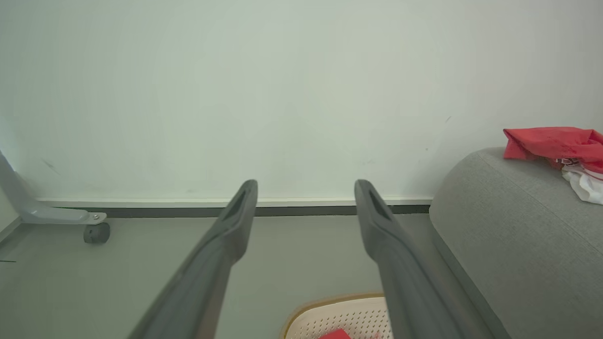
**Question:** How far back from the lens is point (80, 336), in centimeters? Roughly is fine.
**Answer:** 43

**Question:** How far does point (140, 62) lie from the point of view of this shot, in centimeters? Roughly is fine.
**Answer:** 50

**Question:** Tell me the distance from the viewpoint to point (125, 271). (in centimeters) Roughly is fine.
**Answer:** 55

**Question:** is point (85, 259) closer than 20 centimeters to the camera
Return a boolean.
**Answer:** false

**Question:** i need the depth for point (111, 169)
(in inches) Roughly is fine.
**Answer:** 24

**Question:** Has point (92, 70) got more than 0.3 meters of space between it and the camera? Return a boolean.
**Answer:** true

